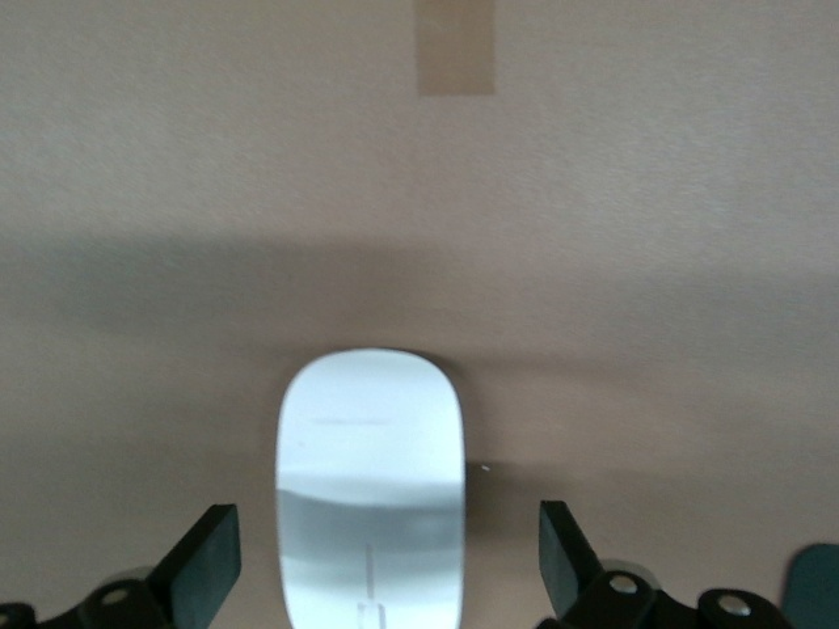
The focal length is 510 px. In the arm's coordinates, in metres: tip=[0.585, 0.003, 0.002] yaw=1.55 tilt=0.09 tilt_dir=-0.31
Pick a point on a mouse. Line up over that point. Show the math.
Mouse: at (372, 486)
Spot straight below the gripper: (391, 512)
Offset right in the image ~ -0.005 m
Offset up in the image ~ 0.011 m
Image right, in the arm's axes = (cos(yaw), sin(yaw)) = (cos(1.55), sin(1.55)) = (0.021, 1.000)
Image up, in the arm's axes = (-sin(yaw), cos(yaw)) = (-1.000, 0.021)
Move = offset right * image right + offset up * image up = -0.005 * (0.021, 1.000) + 0.011 * (-1.000, 0.021) = (-0.011, -0.005) m
New position = tip + move = (0.585, 0.003) + (-0.011, -0.005) = (0.574, -0.002) m
Distance to move = sqrt((-0.011)**2 + (-0.005)**2) = 0.012 m
Already lined up (within 0.02 m)? 0.012 < 0.02, so yes
